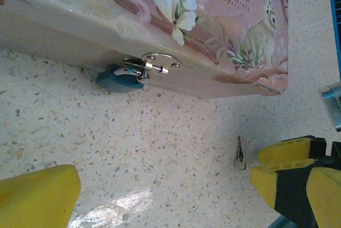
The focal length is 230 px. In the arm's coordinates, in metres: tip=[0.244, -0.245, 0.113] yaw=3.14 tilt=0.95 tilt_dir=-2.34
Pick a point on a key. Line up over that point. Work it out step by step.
Key: pixel (239, 157)
Spot straight below the gripper: (96, 155)
Gap right in the picture ≈ 0.172 m
Gap up in the picture ≈ -0.015 m
Picture right, in the arm's axes = (cos(yaw), sin(yaw)) = (cos(3.14), sin(3.14)) = (-1.000, 0.002)
Picture up, in the arm's axes = (-sin(yaw), cos(yaw)) = (-0.002, -1.000)
Move = gap right · picture right + gap up · picture up = 0.172 · (-1.000, 0.002) + (-0.015) · (-0.002, -1.000) = (-0.172, 0.015) m
Goal = tip + move = (0.244, -0.245) + (-0.172, 0.015) = (0.072, -0.230) m
Distance to move = √((-0.172)² + 0.015²) = 0.173 m
Already lined up (within 0.02 m)? 0.173 ≥ 0.02, so no
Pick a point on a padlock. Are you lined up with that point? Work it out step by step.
Padlock: pixel (126, 78)
Spot straight below the gripper: (96, 155)
Gap right in the picture ≈ 0.000 m
Gap up in the picture ≈ 0.050 m
Picture right, in the arm's axes = (cos(yaw), sin(yaw)) = (cos(3.14), sin(3.14)) = (-1.000, 0.002)
Picture up, in the arm's axes = (-sin(yaw), cos(yaw)) = (-0.002, -1.000)
Move = gap right · picture right + gap up · picture up = 0.000 · (-1.000, 0.002) + 0.050 · (-0.002, -1.000) = (0.000, -0.050) m
Goal = tip + move = (0.244, -0.245) + (0.000, -0.050) = (0.244, -0.295) m
Distance to move = √(0.000² + (-0.050)²) = 0.050 m
Lined up (within 0.02 m)? 0.050 ≥ 0.02, so no
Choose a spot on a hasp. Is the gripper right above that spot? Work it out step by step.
Hasp: pixel (155, 62)
Spot straight below the gripper: (96, 155)
Gap right in the picture ≈ 0.000 m
Gap up in the picture ≈ 0.054 m
Picture right, in the arm's axes = (cos(yaw), sin(yaw)) = (cos(3.14), sin(3.14)) = (-1.000, 0.002)
Picture up, in the arm's axes = (-sin(yaw), cos(yaw)) = (-0.002, -1.000)
Move = gap right · picture right + gap up · picture up = 0.000 · (-1.000, 0.002) + 0.054 · (-0.002, -1.000) = (0.000, -0.054) m
Goal = tip + move = (0.244, -0.245) + (0.000, -0.054) = (0.244, -0.299) m
Distance to move = √(0.000² + (-0.054)²) = 0.054 m
Lined up (within 0.02 m)? 0.054 ≥ 0.02, so no
